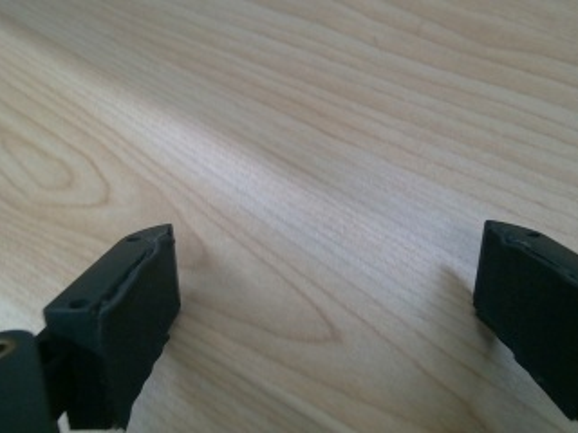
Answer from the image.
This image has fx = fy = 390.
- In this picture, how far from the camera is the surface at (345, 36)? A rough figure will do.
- 0.15 m
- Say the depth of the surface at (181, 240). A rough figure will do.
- 0.11 m
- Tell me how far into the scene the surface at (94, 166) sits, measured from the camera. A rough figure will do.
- 0.12 m
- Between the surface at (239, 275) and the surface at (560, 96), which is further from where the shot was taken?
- The surface at (560, 96)
